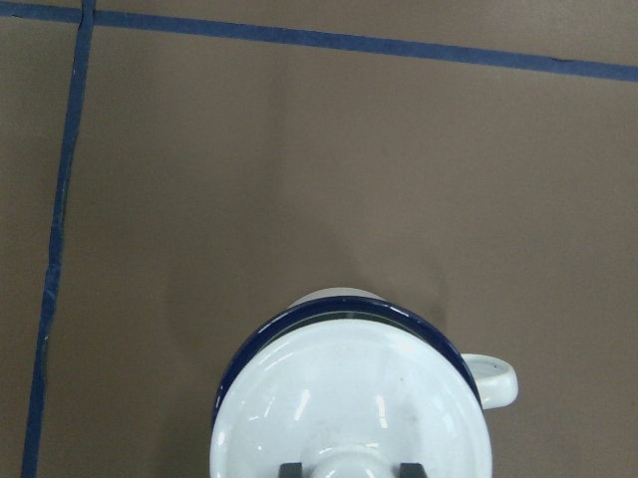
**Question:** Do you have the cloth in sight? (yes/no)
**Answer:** No

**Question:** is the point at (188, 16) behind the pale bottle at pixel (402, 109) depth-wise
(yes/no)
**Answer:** Not in this picture

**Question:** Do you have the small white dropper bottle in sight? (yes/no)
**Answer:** No

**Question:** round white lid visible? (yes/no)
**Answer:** Yes

